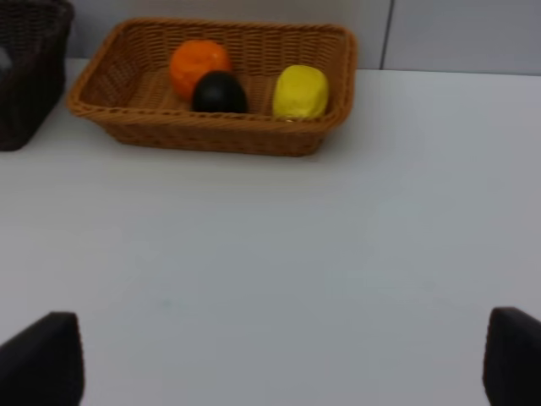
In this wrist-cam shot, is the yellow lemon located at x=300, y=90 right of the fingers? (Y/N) Y
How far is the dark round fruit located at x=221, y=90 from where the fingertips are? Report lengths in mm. approximately 427 millimeters
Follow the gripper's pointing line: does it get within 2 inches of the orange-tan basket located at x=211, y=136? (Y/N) N
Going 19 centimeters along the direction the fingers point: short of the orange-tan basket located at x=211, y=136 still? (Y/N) Y
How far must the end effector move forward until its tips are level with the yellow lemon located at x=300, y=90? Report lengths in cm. approximately 41.8 centimeters
